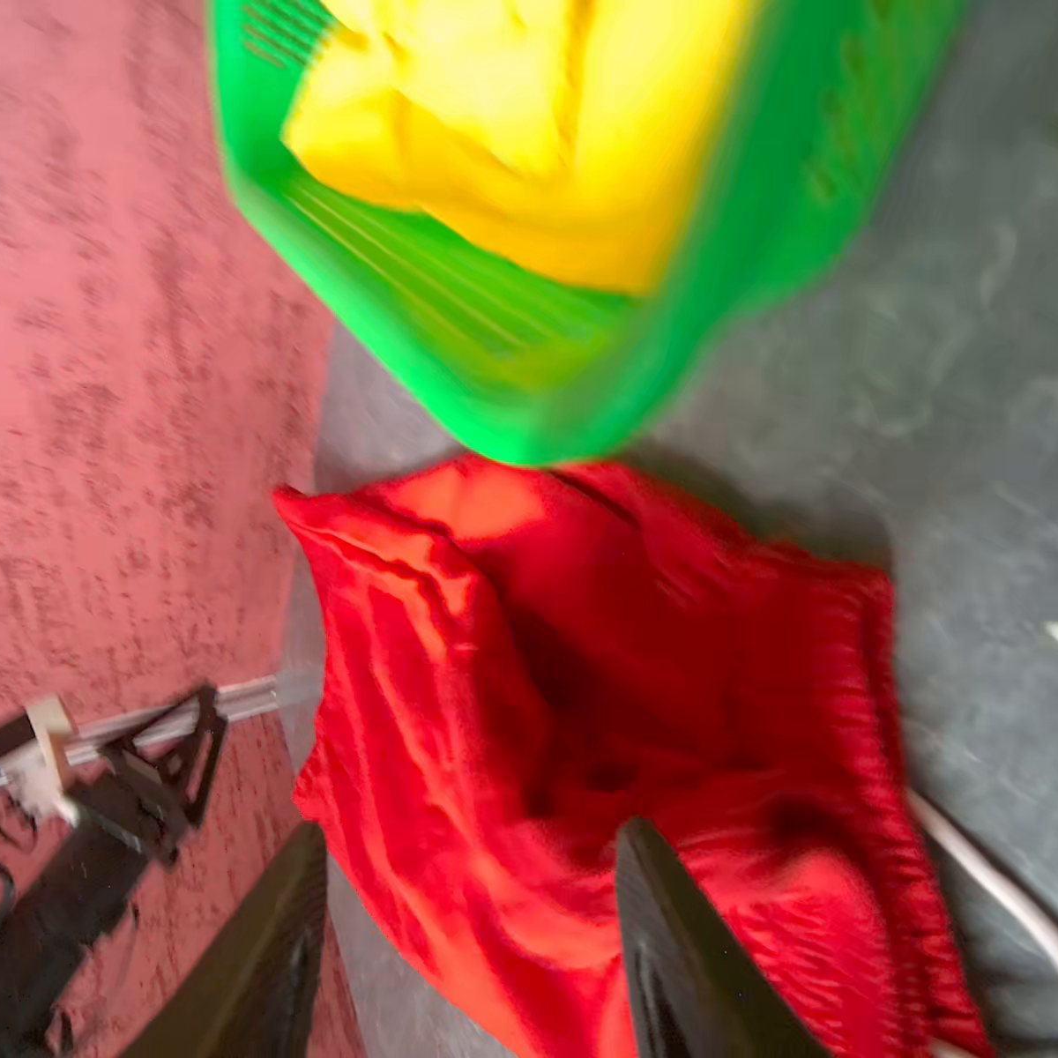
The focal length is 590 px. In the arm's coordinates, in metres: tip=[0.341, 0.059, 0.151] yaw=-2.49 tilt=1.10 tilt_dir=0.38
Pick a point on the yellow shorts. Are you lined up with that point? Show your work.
Yellow shorts: at (498, 120)
Going straight down, the gripper lands at: (903, 663)
Gap right in the picture: about -0.138 m
Gap up in the picture: about 0.154 m
Picture right, in the arm's axes = (cos(yaw), sin(yaw)) = (cos(-2.49), sin(-2.49)) = (-0.795, -0.606)
Picture up, in the arm's axes = (-sin(yaw), cos(yaw)) = (0.606, -0.795)
Move = gap right * picture right + gap up * picture up = -0.138 * (-0.795, -0.606) + 0.154 * (0.606, -0.795) = (0.203, -0.039) m
Goal = tip + move = (0.341, 0.059) + (0.203, -0.039) = (0.544, 0.020) m
Distance to move = sqrt(0.203^2 + (-0.039)^2) = 0.207 m
Lined up (within 0.02 m)? 0.207 >= 0.02, so no
